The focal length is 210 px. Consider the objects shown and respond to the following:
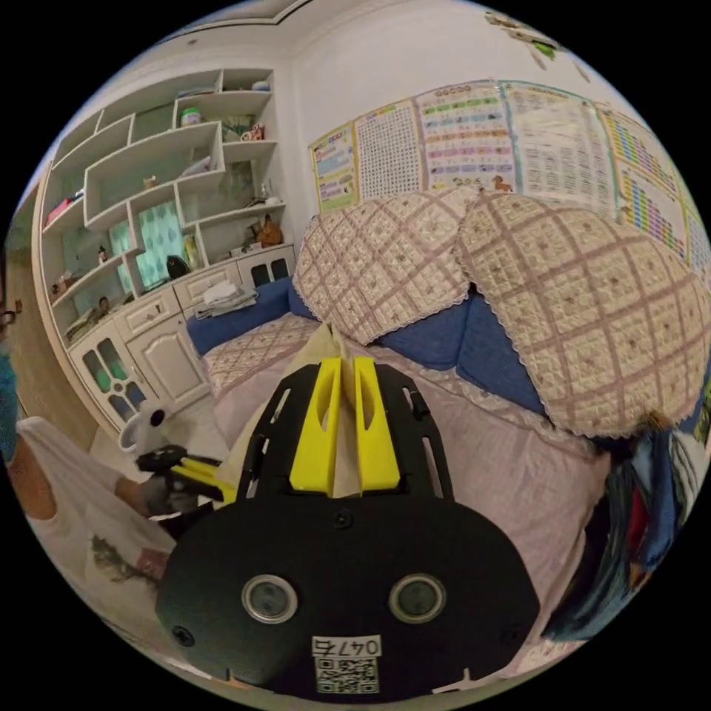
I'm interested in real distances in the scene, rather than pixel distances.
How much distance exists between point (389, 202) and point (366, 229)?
0.15 m

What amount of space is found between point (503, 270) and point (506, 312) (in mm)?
131

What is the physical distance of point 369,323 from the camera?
2.786 feet

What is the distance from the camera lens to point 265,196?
4.580ft

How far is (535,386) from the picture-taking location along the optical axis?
457mm

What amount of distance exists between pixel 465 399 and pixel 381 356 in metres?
0.36

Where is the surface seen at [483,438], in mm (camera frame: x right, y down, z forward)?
(357, 225, 495)

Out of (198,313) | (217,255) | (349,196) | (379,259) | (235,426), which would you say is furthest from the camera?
(217,255)

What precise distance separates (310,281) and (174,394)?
1485mm

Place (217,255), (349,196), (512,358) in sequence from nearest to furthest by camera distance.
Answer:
(512,358)
(349,196)
(217,255)

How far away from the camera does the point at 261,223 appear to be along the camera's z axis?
152.3 centimetres

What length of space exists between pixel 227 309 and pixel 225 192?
1.35 m

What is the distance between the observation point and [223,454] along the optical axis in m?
1.16

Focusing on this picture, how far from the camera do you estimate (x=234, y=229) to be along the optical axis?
1470 mm

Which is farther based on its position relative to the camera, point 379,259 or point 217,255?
point 217,255

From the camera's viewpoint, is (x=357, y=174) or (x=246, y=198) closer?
(x=357, y=174)

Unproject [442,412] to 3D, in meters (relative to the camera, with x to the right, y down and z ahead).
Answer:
(0.260, 0.162, 0.591)

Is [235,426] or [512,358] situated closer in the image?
[512,358]

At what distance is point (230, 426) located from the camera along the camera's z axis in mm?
643

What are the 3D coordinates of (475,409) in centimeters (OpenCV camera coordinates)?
(37.1, 15.8, 58.1)

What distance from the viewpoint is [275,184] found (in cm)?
134.2

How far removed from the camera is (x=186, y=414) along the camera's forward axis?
4.763 ft

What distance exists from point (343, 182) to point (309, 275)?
807mm
